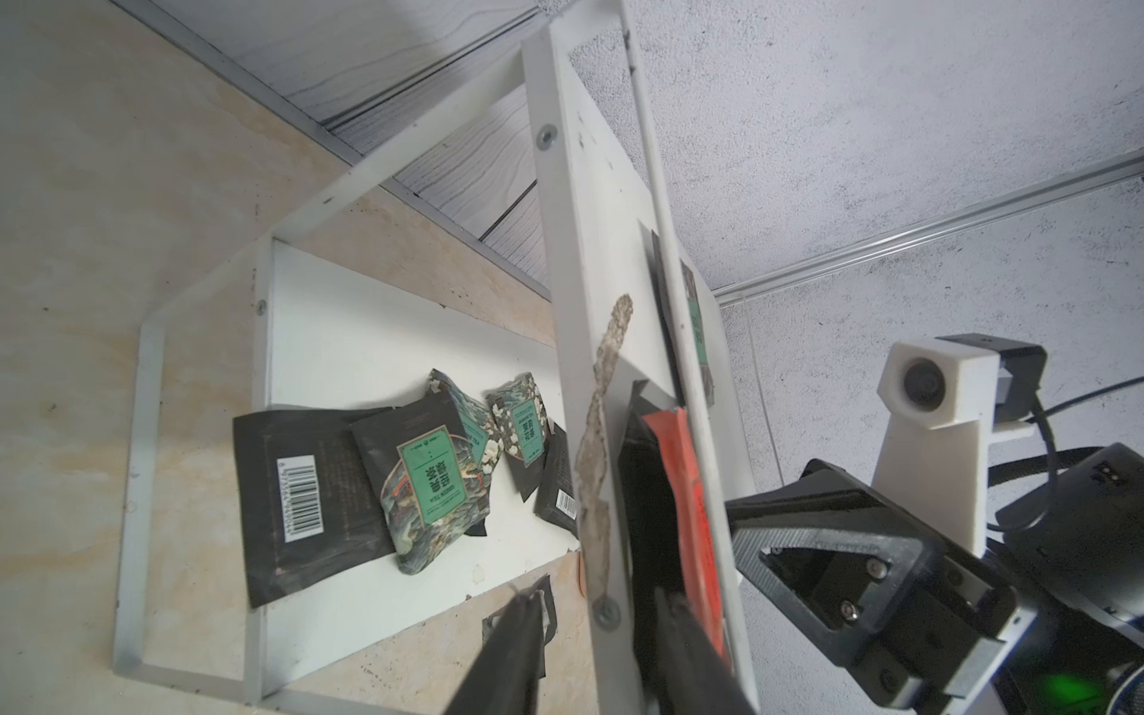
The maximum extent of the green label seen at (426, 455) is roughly 48 millimeters.
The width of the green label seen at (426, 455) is 31 millimeters.
